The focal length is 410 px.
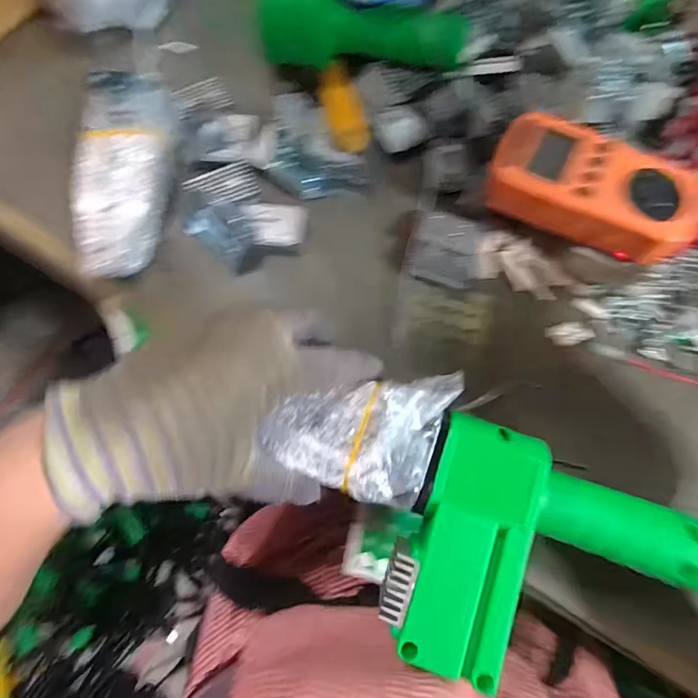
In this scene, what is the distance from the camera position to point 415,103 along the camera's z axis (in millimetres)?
335

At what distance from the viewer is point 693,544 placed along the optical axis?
19.3 cm

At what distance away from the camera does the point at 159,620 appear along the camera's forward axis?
35.00 inches

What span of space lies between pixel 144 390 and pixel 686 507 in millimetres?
340

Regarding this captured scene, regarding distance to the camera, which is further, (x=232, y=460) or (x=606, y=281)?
(x=606, y=281)

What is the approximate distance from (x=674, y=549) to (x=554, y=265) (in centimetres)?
20.2

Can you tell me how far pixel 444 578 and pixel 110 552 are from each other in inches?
35.25

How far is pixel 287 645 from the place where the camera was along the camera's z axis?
0.222m

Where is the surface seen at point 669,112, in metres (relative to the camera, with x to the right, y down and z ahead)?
(0.238, -0.176, 0.303)

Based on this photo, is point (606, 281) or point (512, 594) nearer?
point (512, 594)

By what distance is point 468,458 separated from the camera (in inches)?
7.93

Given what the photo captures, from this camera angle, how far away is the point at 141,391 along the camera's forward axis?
0.596 ft

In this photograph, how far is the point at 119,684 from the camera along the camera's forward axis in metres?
0.825

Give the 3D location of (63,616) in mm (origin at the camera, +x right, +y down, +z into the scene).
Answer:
(-560, 526, 802)

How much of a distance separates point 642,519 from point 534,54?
0.349 meters

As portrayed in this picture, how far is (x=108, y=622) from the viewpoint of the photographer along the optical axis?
840mm

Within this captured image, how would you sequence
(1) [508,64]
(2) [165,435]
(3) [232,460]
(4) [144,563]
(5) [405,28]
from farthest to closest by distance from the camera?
1. (4) [144,563]
2. (1) [508,64]
3. (5) [405,28]
4. (3) [232,460]
5. (2) [165,435]

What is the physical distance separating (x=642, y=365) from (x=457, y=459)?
197 mm

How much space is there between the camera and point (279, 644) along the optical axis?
224mm

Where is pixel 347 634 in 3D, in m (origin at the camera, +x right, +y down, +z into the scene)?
(-0.001, 0.166, 0.238)

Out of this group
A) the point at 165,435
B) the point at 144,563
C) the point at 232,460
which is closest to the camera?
the point at 165,435

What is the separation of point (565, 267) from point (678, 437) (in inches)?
5.67

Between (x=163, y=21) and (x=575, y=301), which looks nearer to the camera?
(x=575, y=301)
